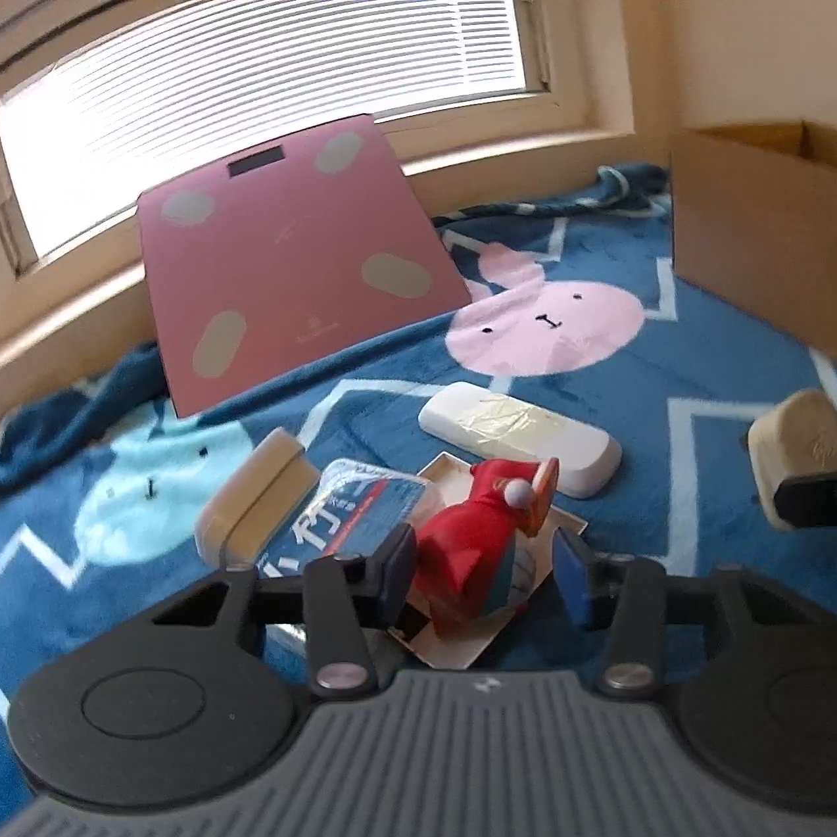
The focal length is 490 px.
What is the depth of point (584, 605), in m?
0.100
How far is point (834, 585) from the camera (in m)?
0.158
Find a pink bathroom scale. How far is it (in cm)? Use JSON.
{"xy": [297, 247], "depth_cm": 37.8}
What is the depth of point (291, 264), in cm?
37.3
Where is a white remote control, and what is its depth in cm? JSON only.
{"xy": [484, 423], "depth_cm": 25.5}
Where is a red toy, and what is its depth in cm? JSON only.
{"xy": [465, 544], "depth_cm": 15.6}
